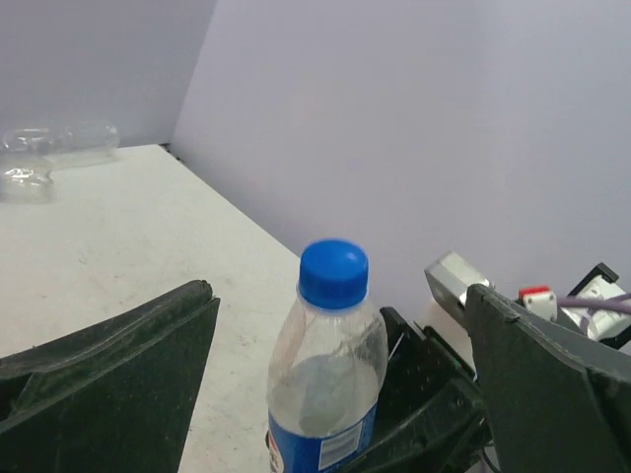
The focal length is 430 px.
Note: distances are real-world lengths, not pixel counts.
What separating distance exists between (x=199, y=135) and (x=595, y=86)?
2.507 feet

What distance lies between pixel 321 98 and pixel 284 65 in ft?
0.326

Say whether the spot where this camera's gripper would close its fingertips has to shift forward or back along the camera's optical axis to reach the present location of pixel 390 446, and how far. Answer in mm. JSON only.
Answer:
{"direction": "forward", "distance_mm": 94}

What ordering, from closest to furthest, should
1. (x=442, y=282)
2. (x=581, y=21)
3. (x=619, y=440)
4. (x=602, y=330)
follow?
1. (x=619, y=440)
2. (x=442, y=282)
3. (x=602, y=330)
4. (x=581, y=21)

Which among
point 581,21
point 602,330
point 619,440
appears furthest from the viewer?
point 581,21

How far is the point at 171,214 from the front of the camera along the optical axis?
789 millimetres

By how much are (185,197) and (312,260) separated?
0.718 m

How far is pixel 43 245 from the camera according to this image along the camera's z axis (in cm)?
61.2

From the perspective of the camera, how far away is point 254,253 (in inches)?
31.71

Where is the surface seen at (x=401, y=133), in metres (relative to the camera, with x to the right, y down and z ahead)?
(0.155, -0.184, 0.753)

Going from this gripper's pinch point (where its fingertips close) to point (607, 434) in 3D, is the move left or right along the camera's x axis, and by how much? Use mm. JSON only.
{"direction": "right", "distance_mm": 36}

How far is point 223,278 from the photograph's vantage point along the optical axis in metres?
0.714

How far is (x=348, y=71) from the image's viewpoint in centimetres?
76.9

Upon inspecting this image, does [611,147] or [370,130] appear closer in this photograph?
[611,147]

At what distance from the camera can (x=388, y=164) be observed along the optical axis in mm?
779

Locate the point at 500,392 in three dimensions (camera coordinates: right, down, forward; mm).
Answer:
(49, 41, 108)

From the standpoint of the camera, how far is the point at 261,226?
949 millimetres

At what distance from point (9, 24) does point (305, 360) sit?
0.670m

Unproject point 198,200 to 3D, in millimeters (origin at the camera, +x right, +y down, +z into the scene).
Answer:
(-227, -70, 861)

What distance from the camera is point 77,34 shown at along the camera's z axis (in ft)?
2.249

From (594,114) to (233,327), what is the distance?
63.5 centimetres

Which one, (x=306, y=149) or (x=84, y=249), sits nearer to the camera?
(x=84, y=249)

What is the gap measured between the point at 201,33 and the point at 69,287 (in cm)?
56.4

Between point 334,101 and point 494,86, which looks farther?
point 334,101

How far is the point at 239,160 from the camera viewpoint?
0.932 metres

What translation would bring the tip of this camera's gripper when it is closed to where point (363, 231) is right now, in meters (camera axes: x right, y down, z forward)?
(0.088, -0.029, 0.689)

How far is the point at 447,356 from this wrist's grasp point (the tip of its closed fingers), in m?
0.153
